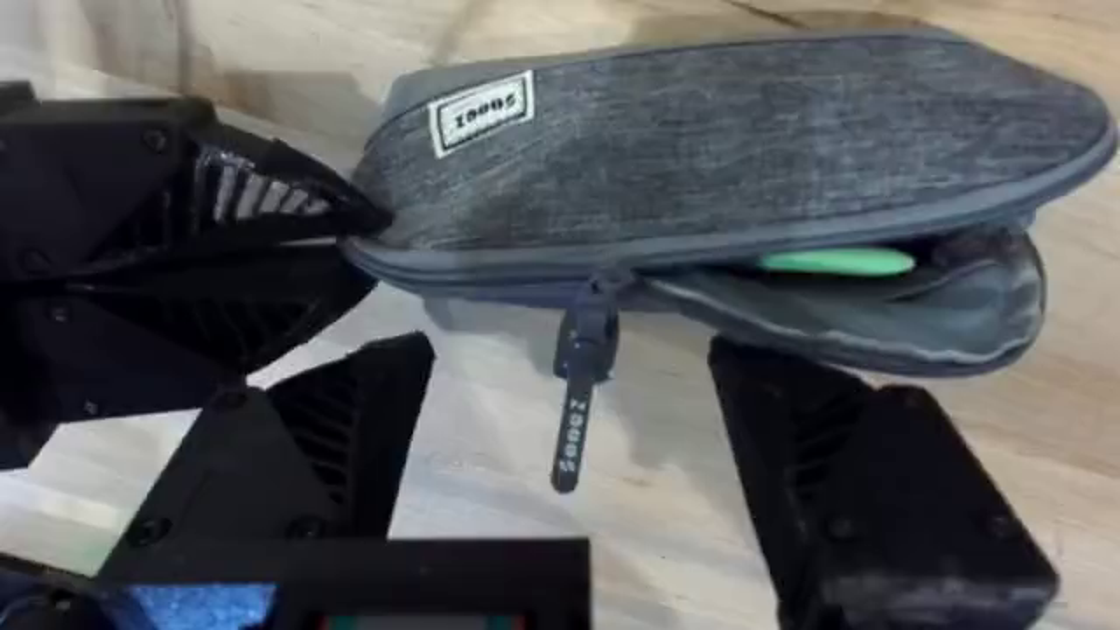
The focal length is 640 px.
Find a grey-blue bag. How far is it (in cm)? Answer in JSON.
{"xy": [753, 140], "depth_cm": 17.7}
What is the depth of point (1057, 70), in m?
0.228
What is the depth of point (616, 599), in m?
0.341
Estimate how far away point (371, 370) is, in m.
0.163
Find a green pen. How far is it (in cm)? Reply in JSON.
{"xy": [839, 263], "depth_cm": 21.4}
